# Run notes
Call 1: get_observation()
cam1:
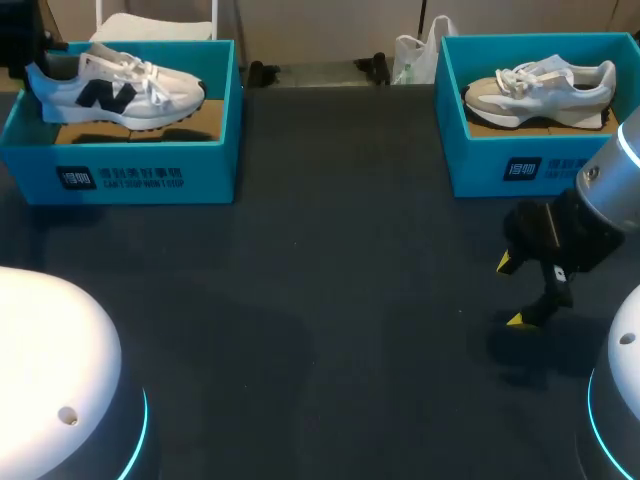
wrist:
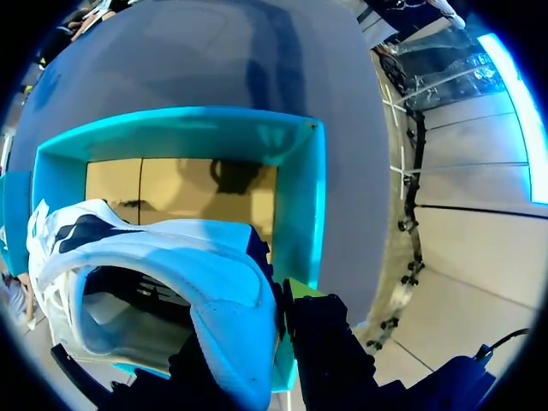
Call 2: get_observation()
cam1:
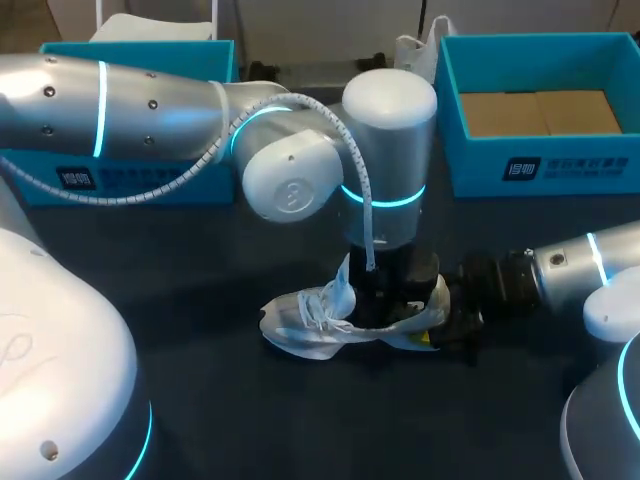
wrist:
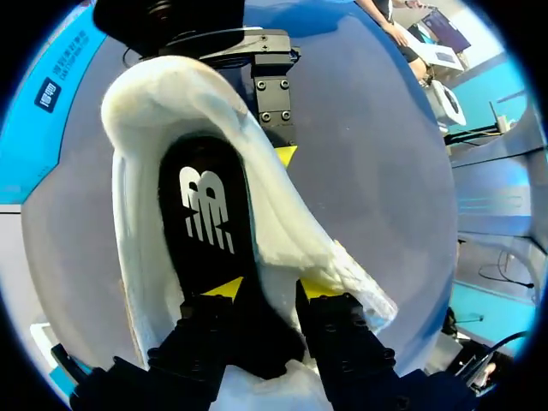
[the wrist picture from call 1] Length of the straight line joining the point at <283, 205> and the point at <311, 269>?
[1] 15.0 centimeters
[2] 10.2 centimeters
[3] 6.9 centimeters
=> [2]
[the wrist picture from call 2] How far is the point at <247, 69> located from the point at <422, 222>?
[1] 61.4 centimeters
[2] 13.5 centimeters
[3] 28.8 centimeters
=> [3]
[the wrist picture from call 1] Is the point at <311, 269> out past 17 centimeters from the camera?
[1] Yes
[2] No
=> [2]
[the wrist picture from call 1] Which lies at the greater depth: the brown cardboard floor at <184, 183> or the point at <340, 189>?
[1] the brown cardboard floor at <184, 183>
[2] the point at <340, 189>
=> [2]
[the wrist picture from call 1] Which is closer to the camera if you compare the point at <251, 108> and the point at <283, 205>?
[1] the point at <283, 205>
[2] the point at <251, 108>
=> [1]
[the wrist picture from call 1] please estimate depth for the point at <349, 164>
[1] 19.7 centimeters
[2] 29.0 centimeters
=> [2]
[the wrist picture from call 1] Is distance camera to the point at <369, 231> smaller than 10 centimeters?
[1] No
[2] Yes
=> [1]
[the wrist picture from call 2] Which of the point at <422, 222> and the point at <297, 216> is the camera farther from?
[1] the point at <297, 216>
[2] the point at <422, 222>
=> [2]
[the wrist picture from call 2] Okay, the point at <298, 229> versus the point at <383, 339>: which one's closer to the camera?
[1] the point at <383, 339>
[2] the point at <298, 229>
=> [2]
